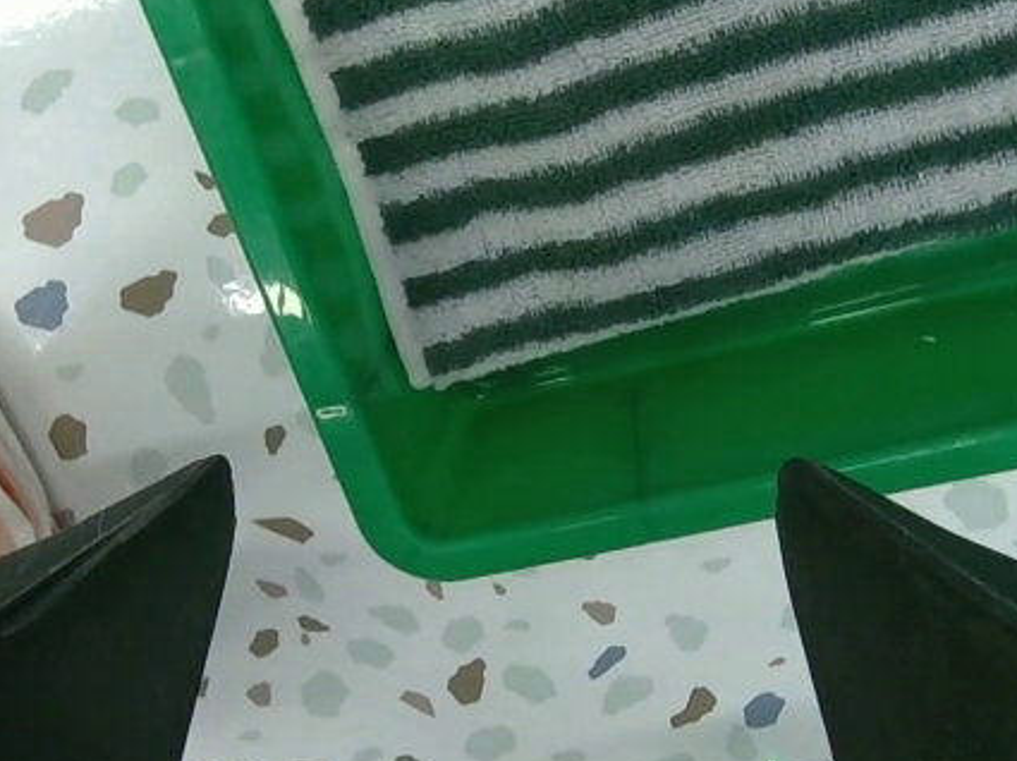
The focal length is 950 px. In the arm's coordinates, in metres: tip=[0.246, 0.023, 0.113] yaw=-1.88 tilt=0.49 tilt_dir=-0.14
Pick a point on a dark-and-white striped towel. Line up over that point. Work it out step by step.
Dark-and-white striped towel: pixel (757, 44)
Going straight down, the gripper lands at: (537, 318)
Gap right in the image ≈ 0.045 m
Gap up in the image ≈ 0.062 m
Image right, in the arm's axes = (cos(yaw), sin(yaw)) = (cos(-1.88), sin(-1.88)) = (-0.304, -0.953)
Image up, in the arm's axes = (-sin(yaw), cos(yaw)) = (0.953, -0.304)
Move = gap right × image right + gap up × image up = 0.045 × (-0.304, -0.953) + 0.062 × (0.953, -0.304) = (0.045, -0.062) m
Goal = tip + move = (0.246, 0.023) + (0.045, -0.062) = (0.291, -0.039) m
Length of the move = √(0.045² + (-0.062)²) = 0.077 m
Lined up before moving (within 0.02 m)? 0.077 ≥ 0.02, so no
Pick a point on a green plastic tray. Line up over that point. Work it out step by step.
Green plastic tray: pixel (685, 439)
Going straight down, the gripper lands at: (537, 318)
Gap right in the image ≈ 0.036 m
Gap up in the image ≈ -0.024 m
Image right, in the arm's axes = (cos(yaw), sin(yaw)) = (cos(-1.88), sin(-1.88)) = (-0.304, -0.953)
Image up, in the arm's axes = (-sin(yaw), cos(yaw)) = (0.953, -0.304)
Move = gap right × image right + gap up × image up = 0.036 × (-0.304, -0.953) + (-0.024) × (0.953, -0.304) = (-0.034, -0.027) m
Goal = tip + move = (0.246, 0.023) + (-0.034, -0.027) = (0.212, -0.004) m
Length of the move = √((-0.034)² + (-0.027)²) = 0.043 m
Lined up before moving (within 0.02 m)? 0.043 ≥ 0.02, so no
